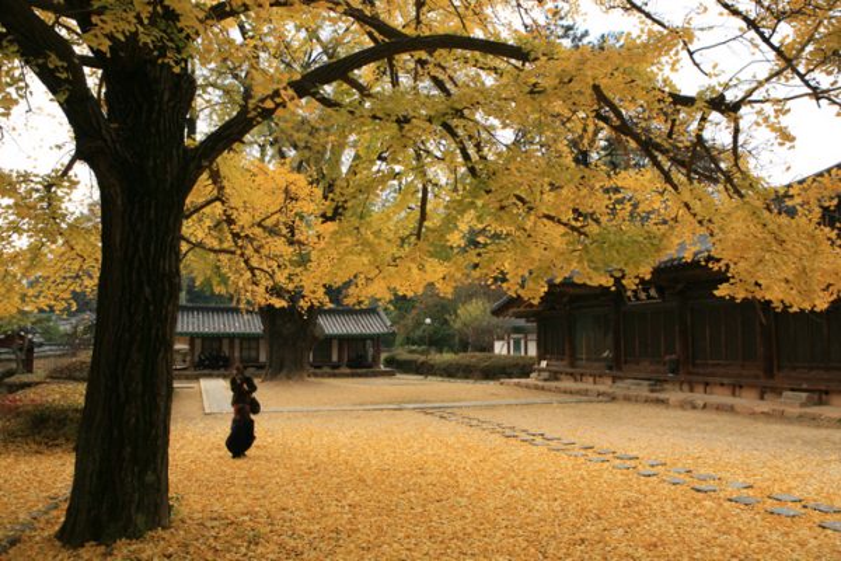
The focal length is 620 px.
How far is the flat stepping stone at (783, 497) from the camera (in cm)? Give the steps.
Edge pixels: (769, 497), (801, 498)
Real size ≈ 32.8 cm
Size in the image = √((801 − 769)² + (498 − 497)²) = 32 px
Depth = focal length × real size ÷ size in the image = 620 × 32.8 ÷ 32 = 635.5 cm
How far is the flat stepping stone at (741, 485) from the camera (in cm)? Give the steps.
Edge pixels: (728, 485), (752, 485)
Real size ≈ 26.5 cm
Size in the image = 752 − 728 = 24 px
Depth = focal length × real size ÷ size in the image = 620 × 26.5 ÷ 24 = 684.6 cm
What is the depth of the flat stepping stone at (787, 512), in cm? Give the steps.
Edge pixels: (767, 509), (802, 514)
Real size ≈ 32.0 cm
Size in the image = √((802 − 767)² + (514 − 509)²) = 35 px
Depth = focal length × real size ÷ size in the image = 620 × 32.0 ÷ 35 = 566.9 cm
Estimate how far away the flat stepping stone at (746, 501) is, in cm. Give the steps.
Edge pixels: (728, 498), (759, 502)
Real size ≈ 31.6 cm
Size in the image = √((759 − 728)² + (502 − 498)²) = 31 px
Depth = focal length × real size ÷ size in the image = 620 × 31.6 ÷ 31 = 632.0 cm
